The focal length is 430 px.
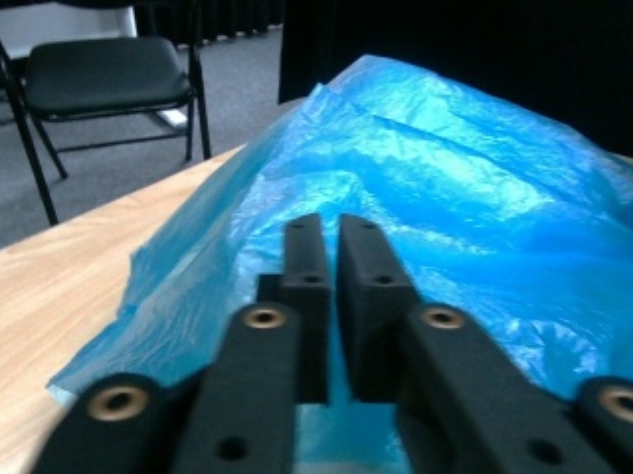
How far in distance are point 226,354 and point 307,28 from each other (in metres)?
1.518

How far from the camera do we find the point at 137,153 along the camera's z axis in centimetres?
152.0

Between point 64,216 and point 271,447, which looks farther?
point 64,216

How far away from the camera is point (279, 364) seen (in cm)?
6.1

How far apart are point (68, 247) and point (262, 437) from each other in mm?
405

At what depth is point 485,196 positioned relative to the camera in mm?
173

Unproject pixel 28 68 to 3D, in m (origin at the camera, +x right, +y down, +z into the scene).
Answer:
(-0.692, -0.407, 0.982)

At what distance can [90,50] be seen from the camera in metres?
1.093

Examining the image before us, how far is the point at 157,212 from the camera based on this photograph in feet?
1.424

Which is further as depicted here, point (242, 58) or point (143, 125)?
point (242, 58)

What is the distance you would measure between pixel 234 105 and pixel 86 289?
1.615 m

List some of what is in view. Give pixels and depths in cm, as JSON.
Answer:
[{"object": "bag", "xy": [463, 186], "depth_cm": 17.4}]

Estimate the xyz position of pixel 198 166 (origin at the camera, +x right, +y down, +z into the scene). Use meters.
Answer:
(-0.139, -0.083, 0.498)

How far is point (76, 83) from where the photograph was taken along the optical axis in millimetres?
953

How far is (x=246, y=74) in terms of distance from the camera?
2.078 m

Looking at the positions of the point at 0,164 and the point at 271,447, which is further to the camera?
the point at 0,164

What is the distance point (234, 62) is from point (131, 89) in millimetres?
1323

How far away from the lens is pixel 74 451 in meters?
0.048
